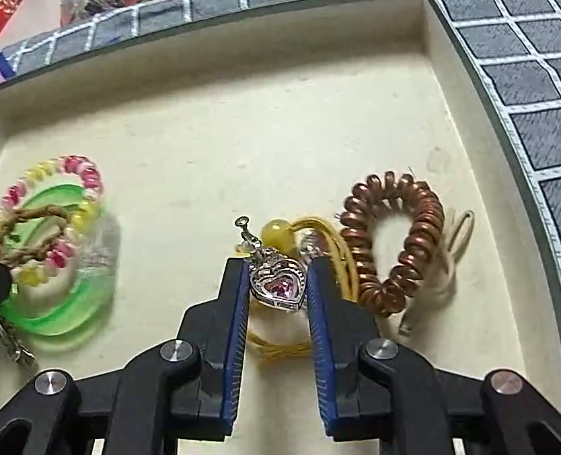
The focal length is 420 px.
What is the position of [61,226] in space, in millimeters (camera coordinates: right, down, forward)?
(-99, 2, 169)

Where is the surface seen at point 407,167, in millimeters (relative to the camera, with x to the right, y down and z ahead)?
(56, -25, 173)

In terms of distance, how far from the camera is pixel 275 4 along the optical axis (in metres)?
0.194

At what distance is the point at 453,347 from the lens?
0.136 m

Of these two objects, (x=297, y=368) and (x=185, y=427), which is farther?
(x=297, y=368)

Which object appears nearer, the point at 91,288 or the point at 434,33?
the point at 91,288

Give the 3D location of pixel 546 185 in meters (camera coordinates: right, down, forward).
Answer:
(0.118, -0.015, 0.156)

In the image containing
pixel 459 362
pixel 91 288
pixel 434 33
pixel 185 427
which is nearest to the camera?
pixel 185 427

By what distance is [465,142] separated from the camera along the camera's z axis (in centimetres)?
17.0

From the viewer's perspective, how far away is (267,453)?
0.131m

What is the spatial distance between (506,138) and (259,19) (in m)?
0.139

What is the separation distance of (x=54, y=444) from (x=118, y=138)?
190 mm

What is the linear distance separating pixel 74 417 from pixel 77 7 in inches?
29.40

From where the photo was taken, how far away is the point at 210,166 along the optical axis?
0.636ft

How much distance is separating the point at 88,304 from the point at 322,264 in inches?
4.06

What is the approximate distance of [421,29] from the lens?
0.195m

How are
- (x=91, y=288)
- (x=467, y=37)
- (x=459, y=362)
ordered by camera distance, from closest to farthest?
(x=459, y=362) < (x=91, y=288) < (x=467, y=37)

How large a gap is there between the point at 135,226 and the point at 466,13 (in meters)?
0.231

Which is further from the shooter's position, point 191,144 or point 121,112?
point 121,112

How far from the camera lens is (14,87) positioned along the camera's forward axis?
0.736 ft

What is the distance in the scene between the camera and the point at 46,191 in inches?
7.15

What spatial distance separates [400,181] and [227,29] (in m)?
0.124

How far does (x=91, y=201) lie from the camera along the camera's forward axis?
0.545 feet
